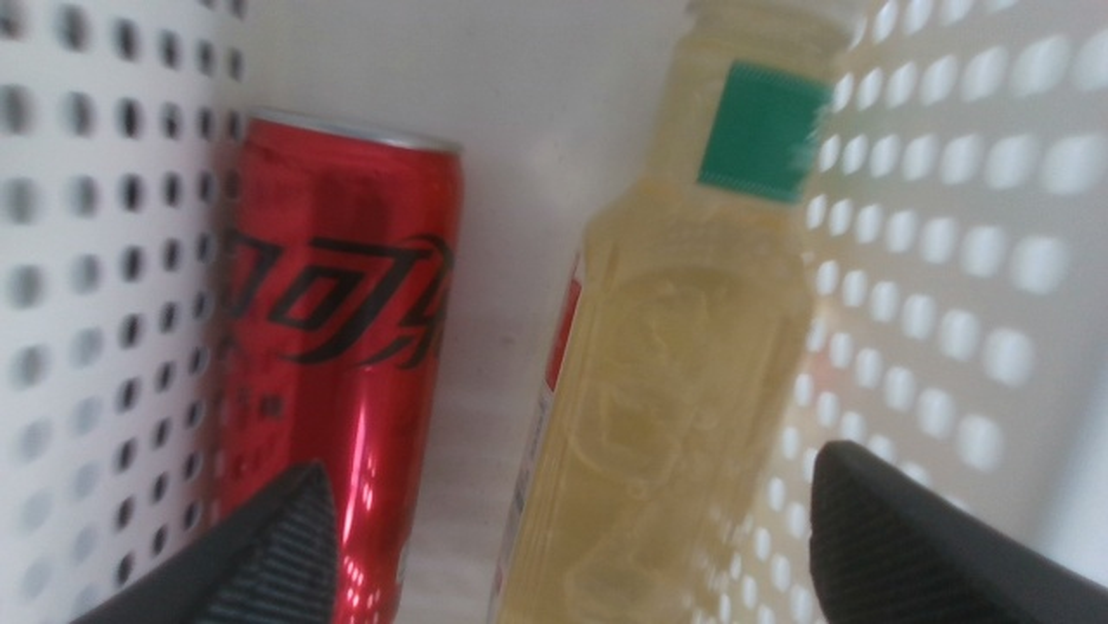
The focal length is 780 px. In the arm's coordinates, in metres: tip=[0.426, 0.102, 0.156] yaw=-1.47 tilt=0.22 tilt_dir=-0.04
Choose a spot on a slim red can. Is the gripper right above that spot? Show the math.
Slim red can: at (338, 330)
Spot straight below the gripper: (559, 376)
Error right in the picture: about -0.055 m
Error up in the picture: about 0.017 m
Picture right, in the arm's axes = (cos(yaw), sin(yaw)) = (cos(-1.47), sin(-1.47)) = (0.101, -0.995)
Picture up, in the arm's axes = (-sin(yaw), cos(yaw)) = (0.995, 0.101)
Move = error right * picture right + error up * picture up = -0.055 * (0.101, -0.995) + 0.017 * (0.995, 0.101) = (0.011, 0.056) m
New position = tip + move = (0.426, 0.102) + (0.011, 0.056) = (0.437, 0.158) m
Length of the move = sqrt(0.011^2 + 0.056^2) = 0.057 m
Lined up (within 0.02 m)? 0.057 >= 0.02, so no
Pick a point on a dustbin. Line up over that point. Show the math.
Dustbin: at (104, 260)
Spot straight below the gripper: (559, 376)
Error right in the picture: about -0.101 m
Error up in the picture: about 0.037 m
Picture right, in the arm's axes = (cos(yaw), sin(yaw)) = (cos(-1.47), sin(-1.47)) = (0.101, -0.995)
Picture up, in the arm's axes = (-sin(yaw), cos(yaw)) = (0.995, 0.101)
Move = error right * picture right + error up * picture up = -0.101 * (0.101, -0.995) + 0.037 * (0.995, 0.101) = (0.027, 0.104) m
New position = tip + move = (0.426, 0.102) + (0.027, 0.104) = (0.453, 0.206) m
Length of the move = sqrt(0.027^2 + 0.104^2) = 0.107 m
Lined up to begin with (within 0.02 m)? 0.107 >= 0.02, so no
